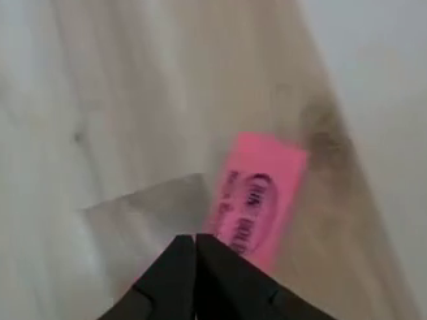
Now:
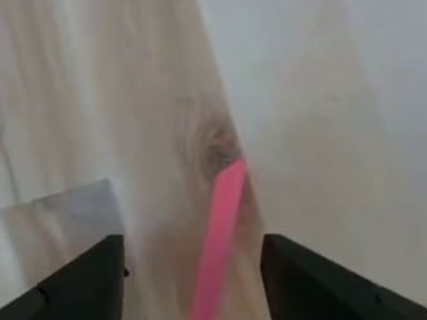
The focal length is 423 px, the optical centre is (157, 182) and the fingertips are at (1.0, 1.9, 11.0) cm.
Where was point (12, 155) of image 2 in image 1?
[95, 152]
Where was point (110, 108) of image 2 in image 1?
[199, 99]
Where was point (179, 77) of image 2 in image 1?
[275, 62]
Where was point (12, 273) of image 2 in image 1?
[96, 275]
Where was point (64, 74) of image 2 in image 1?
[149, 67]
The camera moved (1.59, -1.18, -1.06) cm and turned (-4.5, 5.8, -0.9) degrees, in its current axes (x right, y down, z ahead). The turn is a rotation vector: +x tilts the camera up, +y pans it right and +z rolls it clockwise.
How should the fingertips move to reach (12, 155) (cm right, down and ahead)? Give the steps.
Match in image 1: (95, 152)
Lens distortion: small
With the camera's turn undone = (95, 152) rotated by (4.5, -5.8, 0.9) degrees = (50, 116)
Shift in y = 116 − 155 = -39 px
Pixels from centre = 116 − 182 = -66 px
Depth = (focal length × move down − pixels from centre × move ahead) ÷ shift = (423 × (-1.18) − (-66) × (-1.06)) ÷ (-39) = (-499.14 − 69.96) ÷ (-39) = -569.1 ÷ (-39) = 14.6 cm
Right of the camera = (x − centre x) × depth ÷ focal length = (12 − 157) × 14.6 ÷ 423 = -5.0 cm
Down from the camera = (y − centre y) × depth ÷ focal length = (155 − 182) × 14.6 ÷ 423 = -0.9 cm
From the fingertips = (right, down, depth) − fingertips = (-5.0, -0.9, 14.6) − (1.0, 1.9, 11.0) = (-6.0, -2.8, 3.6) cm
Between the fingers? no
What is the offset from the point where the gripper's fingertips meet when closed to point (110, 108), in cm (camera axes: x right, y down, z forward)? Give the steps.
Match in image 1: (199, 99)
Lens distortion: small
With the camera's turn undone = (199, 99) rotated by (4.5, -5.8, 0.9) degrees = (158, 65)
Shift in x = 158 − 110 = 48 px
Pixels from centre = 158 − 157 = 1 px
Depth = (focal length × move right − pixels from centre × move ahead) ÷ shift = (423 × 1.59 − 1 × (-1.06)) ÷ 48 = (672.57 − (-1.06)) ÷ 48 = 673.63 ÷ 48 = 14.0 cm
Right of the camera = (x − centre x) × depth ÷ focal length = (110 − 157) × 14.0 ÷ 423 = -1.6 cm
Down from the camera = (y − centre y) × depth ÷ focal length = (108 − 182) × 14.0 ÷ 423 = -2.4 cm
From the fingertips = (right, down, depth) − fingertips = (-1.6, -2.4, 14.0) − (1.0, 1.9, 11.0) = (-2.6, -4.3, 3.0) cm
Between the fingers? no
